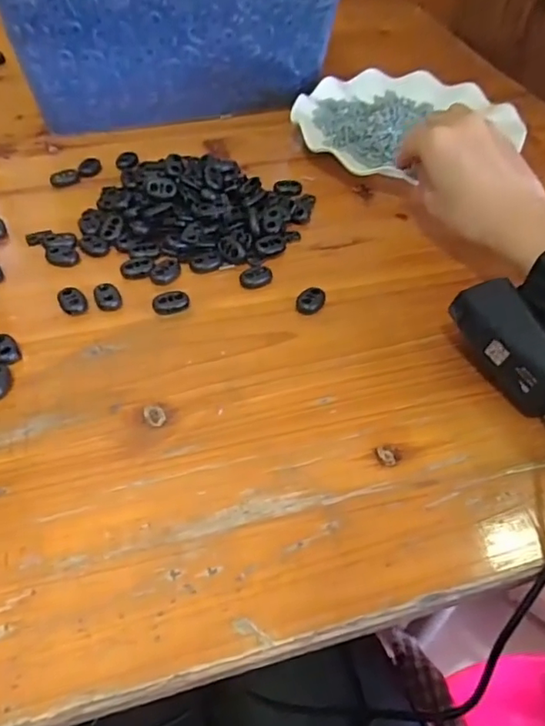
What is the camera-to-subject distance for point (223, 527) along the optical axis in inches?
9.66

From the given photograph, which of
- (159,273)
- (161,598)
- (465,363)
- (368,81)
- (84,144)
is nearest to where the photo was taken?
(161,598)

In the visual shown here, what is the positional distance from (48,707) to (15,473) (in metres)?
0.104

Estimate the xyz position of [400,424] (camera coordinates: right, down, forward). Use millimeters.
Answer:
(66, 32, 286)

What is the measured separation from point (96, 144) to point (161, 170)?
0.106 meters

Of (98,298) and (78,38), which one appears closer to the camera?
(98,298)

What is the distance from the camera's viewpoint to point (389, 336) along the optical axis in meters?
0.331

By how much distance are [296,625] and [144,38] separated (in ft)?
1.429

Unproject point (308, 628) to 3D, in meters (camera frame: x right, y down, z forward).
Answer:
(0.014, 0.105, 0.220)

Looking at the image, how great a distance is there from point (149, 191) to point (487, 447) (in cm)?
27.7

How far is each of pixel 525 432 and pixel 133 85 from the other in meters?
0.408

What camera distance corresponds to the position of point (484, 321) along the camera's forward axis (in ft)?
0.948

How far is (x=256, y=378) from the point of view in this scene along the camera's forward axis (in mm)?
304

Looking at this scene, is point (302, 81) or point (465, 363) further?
point (302, 81)

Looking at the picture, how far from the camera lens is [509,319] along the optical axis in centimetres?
28.4

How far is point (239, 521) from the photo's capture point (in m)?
0.247

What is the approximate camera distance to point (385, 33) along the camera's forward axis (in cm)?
67.8

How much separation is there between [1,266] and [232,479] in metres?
0.219

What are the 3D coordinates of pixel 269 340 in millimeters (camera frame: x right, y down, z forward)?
(-2, -13, 324)

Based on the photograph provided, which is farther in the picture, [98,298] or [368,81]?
[368,81]

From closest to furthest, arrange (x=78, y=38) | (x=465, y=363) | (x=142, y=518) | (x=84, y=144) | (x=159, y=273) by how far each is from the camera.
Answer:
(x=142, y=518) → (x=465, y=363) → (x=159, y=273) → (x=78, y=38) → (x=84, y=144)

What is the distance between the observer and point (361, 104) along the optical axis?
0.506 m

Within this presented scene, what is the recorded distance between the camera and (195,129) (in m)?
0.496
